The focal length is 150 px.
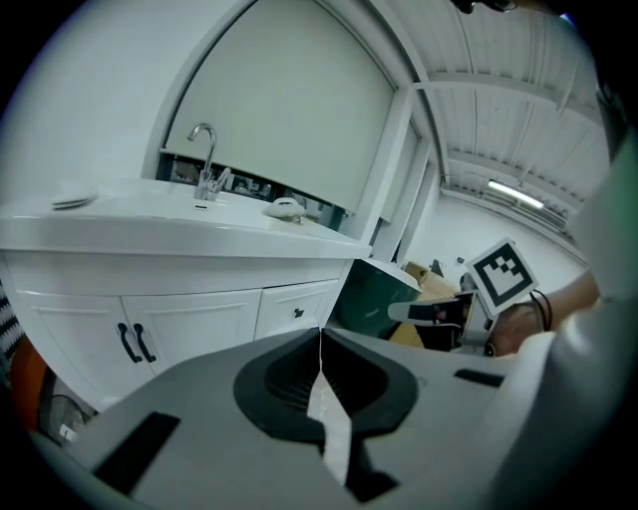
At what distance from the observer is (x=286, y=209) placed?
2.183 feet

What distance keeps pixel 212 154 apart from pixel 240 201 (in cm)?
24.5

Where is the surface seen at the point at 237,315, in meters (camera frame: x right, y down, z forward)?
(-0.199, 0.148, 0.328)

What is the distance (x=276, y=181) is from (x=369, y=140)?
41.62 inches

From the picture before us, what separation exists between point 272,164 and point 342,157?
629 mm

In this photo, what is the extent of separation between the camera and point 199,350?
0.939 ft

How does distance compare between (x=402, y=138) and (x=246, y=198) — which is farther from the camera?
(x=402, y=138)

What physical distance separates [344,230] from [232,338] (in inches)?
67.43

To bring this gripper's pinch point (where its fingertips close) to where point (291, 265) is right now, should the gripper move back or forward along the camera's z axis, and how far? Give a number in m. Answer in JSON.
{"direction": "forward", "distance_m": 0.263}

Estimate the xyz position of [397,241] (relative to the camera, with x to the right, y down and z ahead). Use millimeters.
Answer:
(1200, -205, 2164)

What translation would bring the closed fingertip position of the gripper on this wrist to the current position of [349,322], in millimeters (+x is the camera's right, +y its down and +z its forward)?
(240, 503, 1056)

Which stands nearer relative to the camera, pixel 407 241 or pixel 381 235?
pixel 381 235

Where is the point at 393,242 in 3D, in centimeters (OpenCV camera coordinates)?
(115.0, -19.2, 220.2)

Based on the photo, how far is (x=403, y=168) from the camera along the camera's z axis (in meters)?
1.855

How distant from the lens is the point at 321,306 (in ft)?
1.850

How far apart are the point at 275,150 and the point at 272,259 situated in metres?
0.822

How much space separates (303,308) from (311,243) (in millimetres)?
261

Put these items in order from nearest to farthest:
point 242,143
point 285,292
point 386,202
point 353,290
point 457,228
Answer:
point 285,292
point 242,143
point 353,290
point 386,202
point 457,228

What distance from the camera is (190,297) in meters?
0.234

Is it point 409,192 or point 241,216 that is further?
point 409,192

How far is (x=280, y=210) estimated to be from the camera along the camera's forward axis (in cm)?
65.7

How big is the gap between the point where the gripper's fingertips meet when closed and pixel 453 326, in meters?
0.148

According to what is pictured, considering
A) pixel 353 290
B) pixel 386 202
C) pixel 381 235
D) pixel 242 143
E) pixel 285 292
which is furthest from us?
pixel 381 235

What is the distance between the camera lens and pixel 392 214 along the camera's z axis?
2.135m

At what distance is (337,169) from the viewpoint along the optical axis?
3.805 ft

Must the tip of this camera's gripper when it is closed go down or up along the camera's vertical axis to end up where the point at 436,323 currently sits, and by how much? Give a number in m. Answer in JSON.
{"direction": "down", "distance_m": 0.029}

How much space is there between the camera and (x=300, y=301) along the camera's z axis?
460 mm
